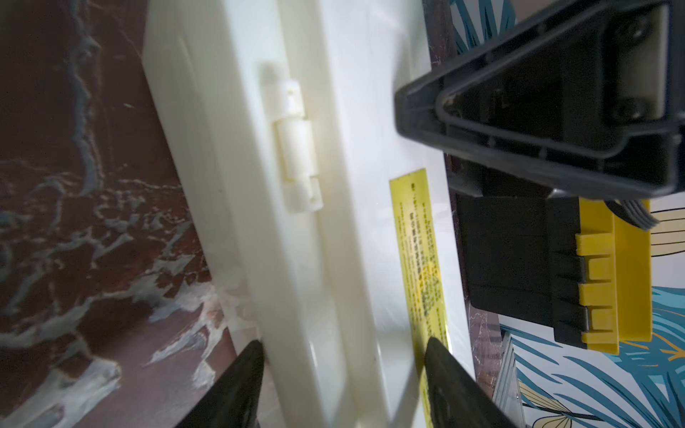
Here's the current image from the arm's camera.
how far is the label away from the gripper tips The label is 0.058 m away.
